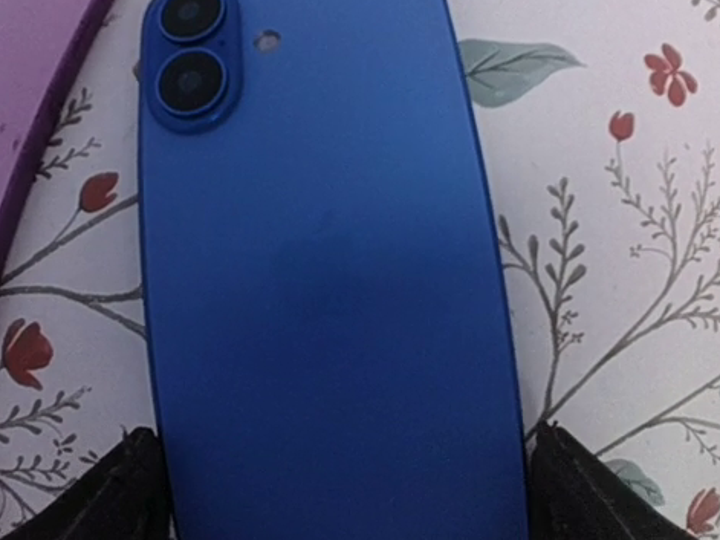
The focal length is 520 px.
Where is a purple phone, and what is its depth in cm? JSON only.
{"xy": [3, 28], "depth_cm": 11.4}
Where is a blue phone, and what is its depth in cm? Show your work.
Location: (329, 332)
Edges: (145, 290), (497, 255)
Apparent size = √((497 - 145)² + (290 - 255)²) = 354 px
Real size ≈ 6.9 cm
Distance = focal length · real size / apparent size = 520 · 6.9 / 354 = 10.1 cm
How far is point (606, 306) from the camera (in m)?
0.102
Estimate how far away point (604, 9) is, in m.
0.119
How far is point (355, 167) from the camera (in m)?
0.101
